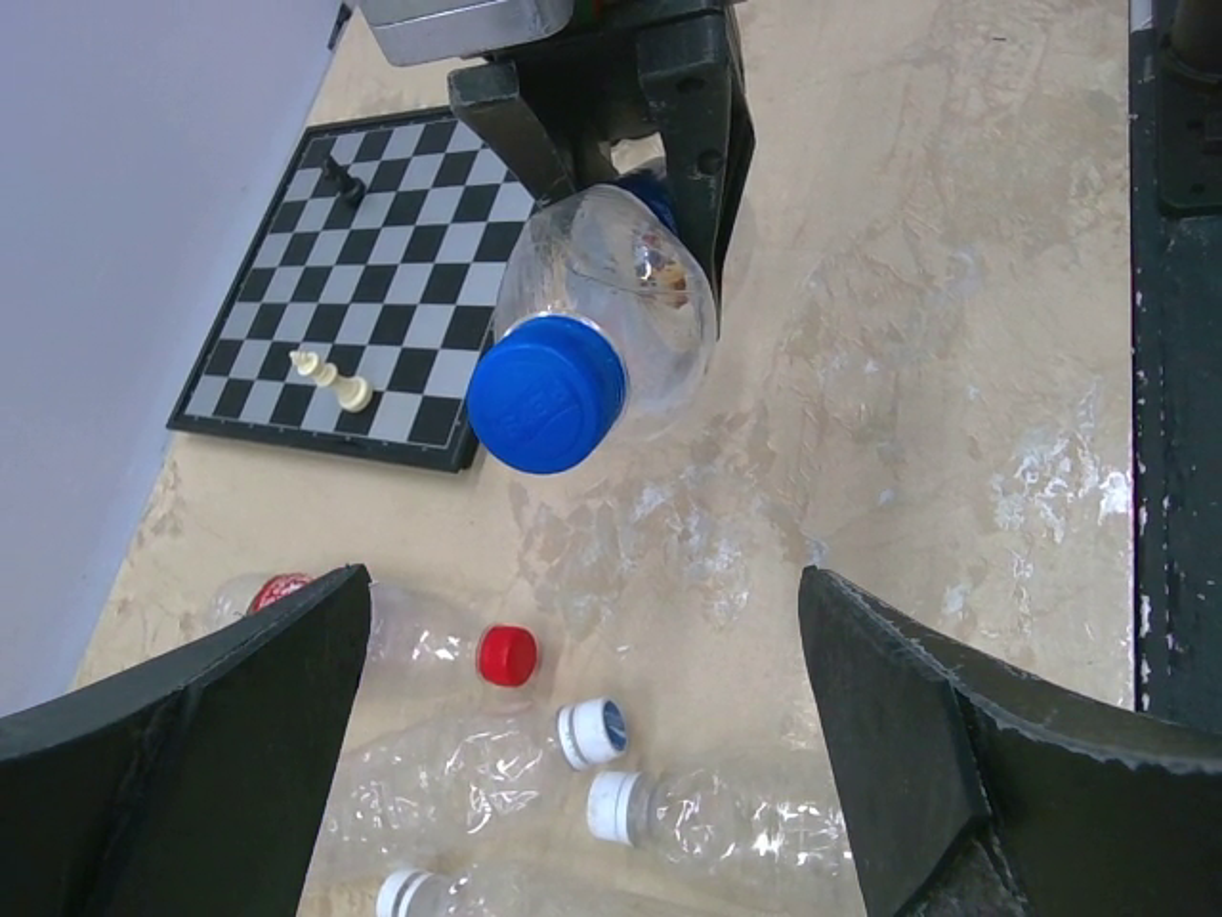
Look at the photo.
1. Estimate the blue cap's real width, not how big it looks in the image. [mm]
36
2. What is the distance between the bottle at (447,782) and the blue cap at (548,386), measured point to point (mm)?
277
3. Depth estimate for the blue cap, please. [mm]
158
4. Need depth of the bottle at (447,782) from the camera. [mm]
363
